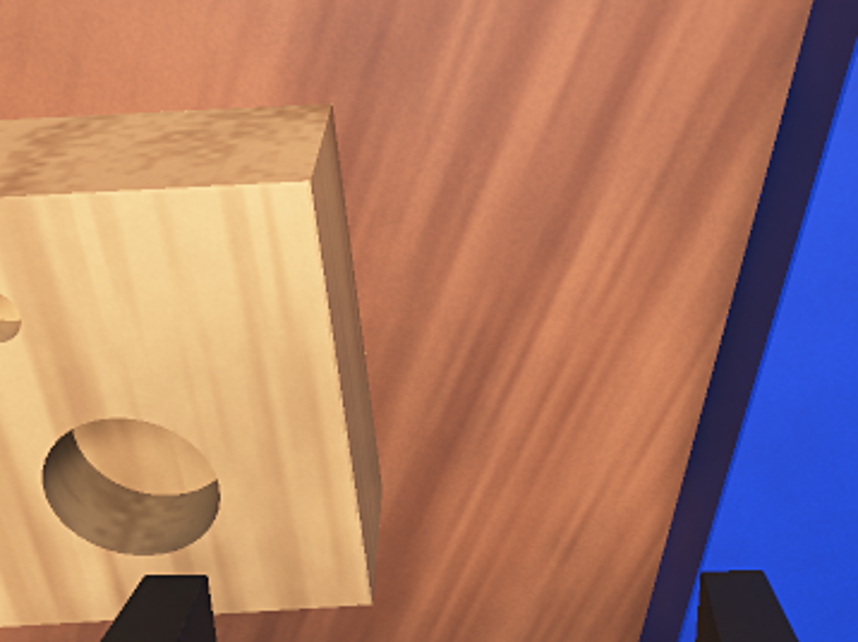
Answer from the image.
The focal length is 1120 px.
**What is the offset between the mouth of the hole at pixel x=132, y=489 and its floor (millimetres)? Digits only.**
16

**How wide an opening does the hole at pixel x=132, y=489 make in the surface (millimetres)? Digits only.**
27

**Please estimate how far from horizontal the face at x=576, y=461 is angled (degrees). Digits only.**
0

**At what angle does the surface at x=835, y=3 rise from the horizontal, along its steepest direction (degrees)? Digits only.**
90

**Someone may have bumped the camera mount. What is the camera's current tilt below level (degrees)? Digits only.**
61

